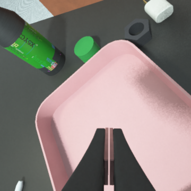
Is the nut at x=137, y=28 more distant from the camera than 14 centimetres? yes
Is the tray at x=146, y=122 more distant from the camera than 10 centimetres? yes
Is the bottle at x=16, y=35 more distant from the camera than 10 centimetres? yes
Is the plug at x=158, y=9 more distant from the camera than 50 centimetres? no
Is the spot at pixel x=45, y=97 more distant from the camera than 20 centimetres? yes
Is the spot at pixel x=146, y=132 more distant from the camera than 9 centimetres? yes
